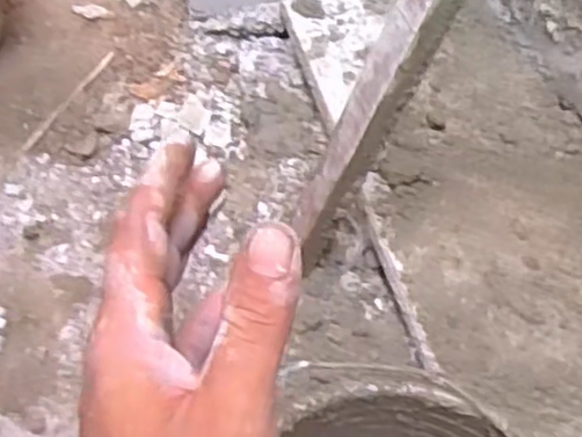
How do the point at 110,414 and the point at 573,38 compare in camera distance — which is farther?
the point at 573,38

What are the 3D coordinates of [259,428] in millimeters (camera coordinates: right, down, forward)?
(-9, 60, 231)

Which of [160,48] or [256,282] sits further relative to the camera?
[160,48]

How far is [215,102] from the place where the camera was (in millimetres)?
1048

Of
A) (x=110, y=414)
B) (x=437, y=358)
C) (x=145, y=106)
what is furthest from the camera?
(x=145, y=106)

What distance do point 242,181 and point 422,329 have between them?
0.288 m

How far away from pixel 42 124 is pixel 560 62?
26.72 inches

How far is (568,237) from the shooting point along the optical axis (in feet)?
3.025

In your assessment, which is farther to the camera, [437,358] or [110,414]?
[437,358]

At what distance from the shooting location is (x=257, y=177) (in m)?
0.988

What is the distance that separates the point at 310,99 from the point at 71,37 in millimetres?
344

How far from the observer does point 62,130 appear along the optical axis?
1.017 m

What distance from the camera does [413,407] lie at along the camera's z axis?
0.661 m

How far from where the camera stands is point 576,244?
91.8 cm

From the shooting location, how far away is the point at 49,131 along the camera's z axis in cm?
101.4

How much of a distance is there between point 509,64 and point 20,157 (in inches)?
25.75

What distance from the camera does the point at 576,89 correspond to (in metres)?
0.993

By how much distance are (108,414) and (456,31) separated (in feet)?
3.061

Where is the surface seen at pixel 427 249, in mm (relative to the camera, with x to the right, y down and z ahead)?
(153, 34, 894)

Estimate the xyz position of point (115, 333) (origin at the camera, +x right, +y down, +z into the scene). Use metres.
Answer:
(-0.057, 0.037, 0.254)

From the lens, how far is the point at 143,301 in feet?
0.855

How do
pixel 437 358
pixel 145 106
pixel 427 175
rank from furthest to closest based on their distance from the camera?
1. pixel 145 106
2. pixel 427 175
3. pixel 437 358

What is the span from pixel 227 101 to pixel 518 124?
0.379 meters
